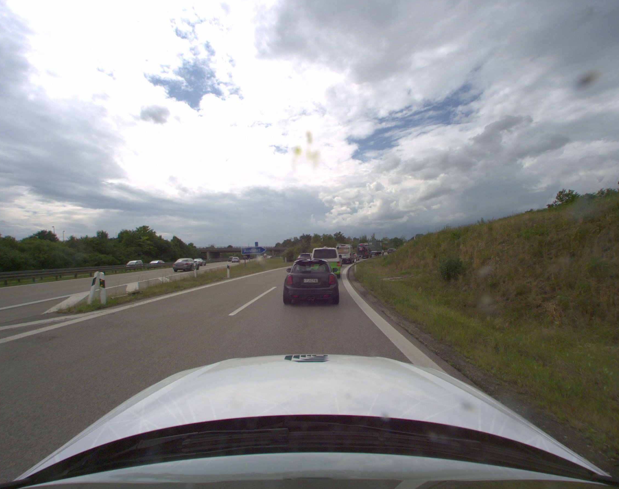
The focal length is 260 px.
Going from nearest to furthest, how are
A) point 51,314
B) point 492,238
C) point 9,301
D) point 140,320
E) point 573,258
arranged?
point 140,320 < point 51,314 < point 573,258 < point 9,301 < point 492,238

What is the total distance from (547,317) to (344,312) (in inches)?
191

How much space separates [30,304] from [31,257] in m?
42.6

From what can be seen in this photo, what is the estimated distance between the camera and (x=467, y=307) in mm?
8324

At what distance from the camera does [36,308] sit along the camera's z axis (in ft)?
26.5

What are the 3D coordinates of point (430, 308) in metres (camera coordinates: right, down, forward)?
(3.20, 1.69, 7.04)

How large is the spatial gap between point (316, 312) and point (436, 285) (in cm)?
596

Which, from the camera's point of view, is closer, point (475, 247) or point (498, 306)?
point (498, 306)

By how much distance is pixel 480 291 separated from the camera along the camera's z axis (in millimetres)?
9452

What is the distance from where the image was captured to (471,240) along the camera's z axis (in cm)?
1490

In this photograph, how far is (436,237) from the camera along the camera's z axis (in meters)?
20.6

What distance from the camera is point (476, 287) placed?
10013mm

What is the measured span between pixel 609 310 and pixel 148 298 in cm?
1279

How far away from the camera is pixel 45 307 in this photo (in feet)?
26.8

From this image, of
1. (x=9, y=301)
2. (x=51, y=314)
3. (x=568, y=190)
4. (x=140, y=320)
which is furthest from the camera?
(x=568, y=190)

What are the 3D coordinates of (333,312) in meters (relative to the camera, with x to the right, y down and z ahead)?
(0.62, 1.81, 7.11)

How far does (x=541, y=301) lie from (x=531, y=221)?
6350 millimetres

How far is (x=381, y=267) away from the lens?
1089 inches

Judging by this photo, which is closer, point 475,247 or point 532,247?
point 532,247

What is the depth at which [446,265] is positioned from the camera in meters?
12.1

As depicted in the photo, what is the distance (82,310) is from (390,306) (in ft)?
29.1

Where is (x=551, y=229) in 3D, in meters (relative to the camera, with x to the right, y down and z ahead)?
(8.97, -0.52, 10.12)

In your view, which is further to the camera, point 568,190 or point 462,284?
point 568,190
